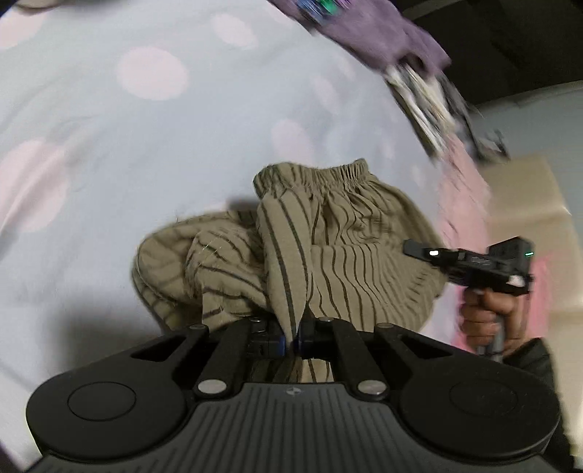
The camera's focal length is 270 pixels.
Point <165, 289> is at a depth of 146 mm.
The image puts point <144, 312> at a depth of 159 mm.
From the viewpoint of this photo, point <512, 113> is 1380 mm away.
From the viewpoint of this photo, point <503, 306> is 270 mm away.
